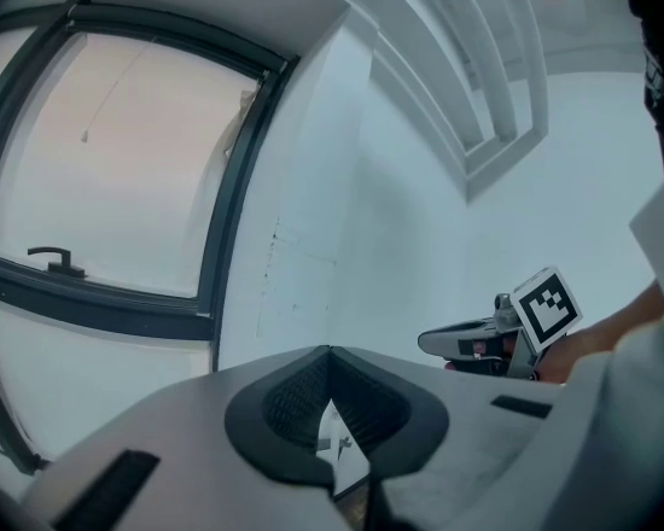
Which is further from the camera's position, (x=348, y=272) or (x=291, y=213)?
(x=348, y=272)

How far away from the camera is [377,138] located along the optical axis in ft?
1.22

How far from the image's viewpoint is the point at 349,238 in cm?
34.5

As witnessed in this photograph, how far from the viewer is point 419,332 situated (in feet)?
1.96

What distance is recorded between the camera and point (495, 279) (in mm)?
739

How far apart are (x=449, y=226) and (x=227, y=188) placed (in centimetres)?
83.0

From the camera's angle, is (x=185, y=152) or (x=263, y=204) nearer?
(x=263, y=204)

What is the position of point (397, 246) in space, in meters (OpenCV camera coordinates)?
(0.169, -0.047, 0.452)

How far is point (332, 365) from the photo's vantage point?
10.0 cm

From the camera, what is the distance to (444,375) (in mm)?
68

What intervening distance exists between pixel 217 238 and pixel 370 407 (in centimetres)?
46.5

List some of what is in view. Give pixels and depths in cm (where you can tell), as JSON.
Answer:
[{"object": "white wall", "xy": [405, 216], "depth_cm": 46.5}, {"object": "dark-framed window", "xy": [100, 168]}]

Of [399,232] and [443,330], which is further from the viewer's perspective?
[399,232]

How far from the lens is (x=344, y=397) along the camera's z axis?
3.51 inches

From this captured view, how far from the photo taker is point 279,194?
0.703ft

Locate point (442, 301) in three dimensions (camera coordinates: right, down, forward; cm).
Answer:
(47.3, 15.6, 71.1)

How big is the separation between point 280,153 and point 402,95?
0.52 m

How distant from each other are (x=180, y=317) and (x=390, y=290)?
53.3 centimetres
